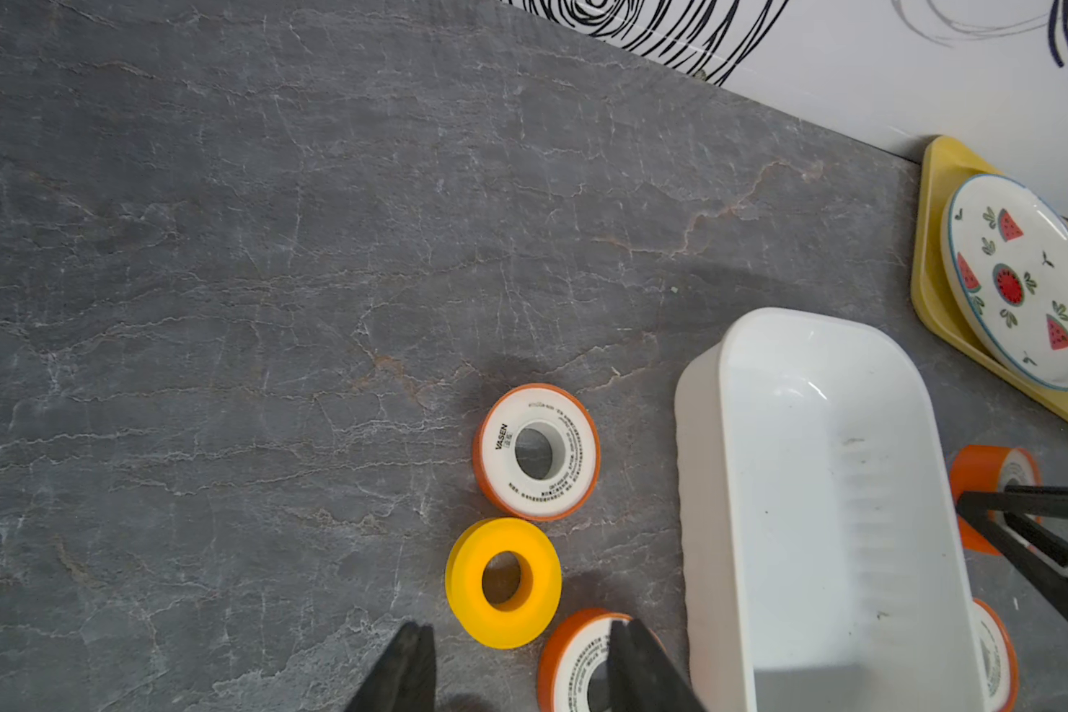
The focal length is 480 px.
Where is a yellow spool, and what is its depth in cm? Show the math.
Position in the image: (508, 624)
Edge pixels: (446, 583), (561, 583)
Span in pixels = 561 − 446 = 115 px
Actual span ≈ 6.0 cm
Depth = focal length × actual span ÷ span in pixels = 480 × 6.0 ÷ 115 = 25.0 cm
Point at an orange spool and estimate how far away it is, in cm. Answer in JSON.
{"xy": [989, 467], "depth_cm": 31.6}
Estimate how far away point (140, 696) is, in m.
0.21
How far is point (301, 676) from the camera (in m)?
0.23
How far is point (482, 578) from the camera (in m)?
0.27
